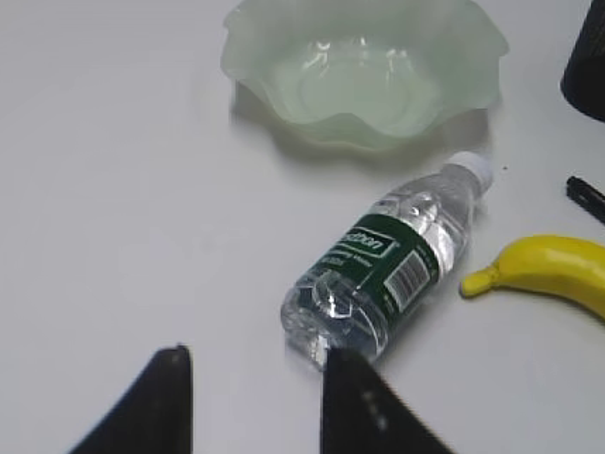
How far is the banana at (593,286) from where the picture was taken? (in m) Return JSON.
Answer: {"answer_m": 0.400}
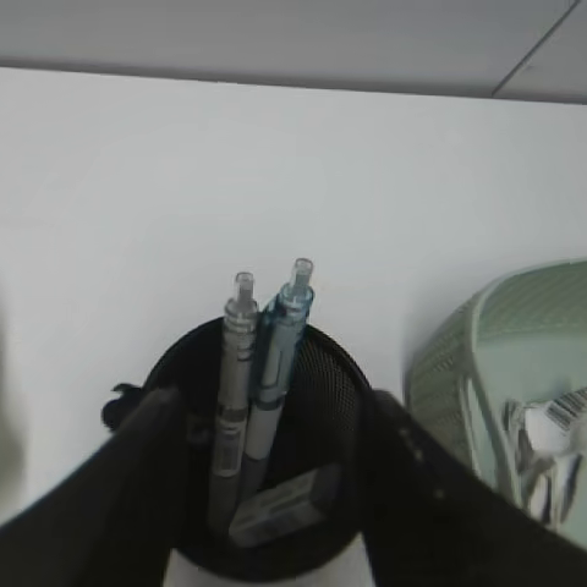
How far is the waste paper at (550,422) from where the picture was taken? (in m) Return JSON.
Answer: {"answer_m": 0.317}
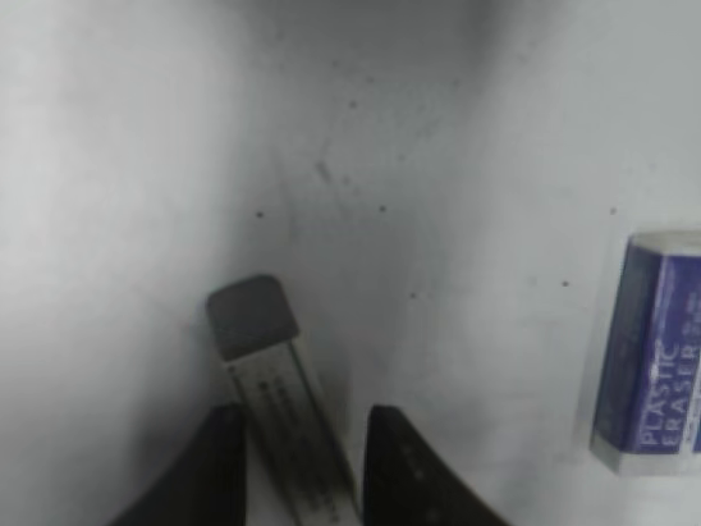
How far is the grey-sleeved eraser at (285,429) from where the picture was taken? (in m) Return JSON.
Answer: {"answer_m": 0.126}
